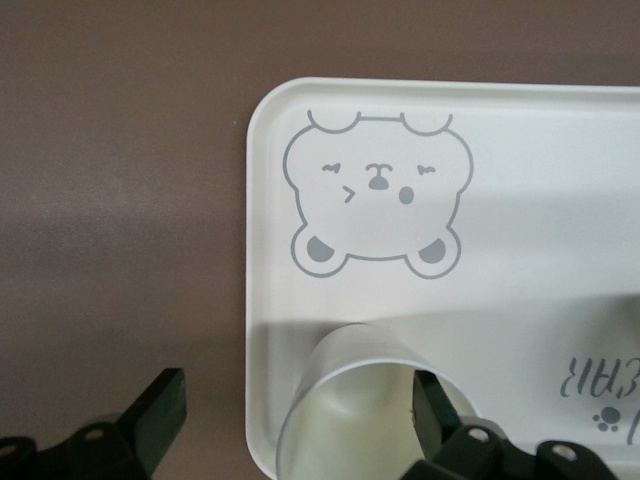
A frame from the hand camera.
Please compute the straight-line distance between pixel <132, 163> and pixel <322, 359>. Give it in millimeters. 147 mm
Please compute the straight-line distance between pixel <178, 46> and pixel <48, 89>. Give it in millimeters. 74 mm
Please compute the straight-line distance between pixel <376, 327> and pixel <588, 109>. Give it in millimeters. 167 mm
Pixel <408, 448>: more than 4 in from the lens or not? Yes
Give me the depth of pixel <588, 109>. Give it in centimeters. 21.0 cm
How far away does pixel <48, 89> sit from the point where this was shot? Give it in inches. 8.2 in
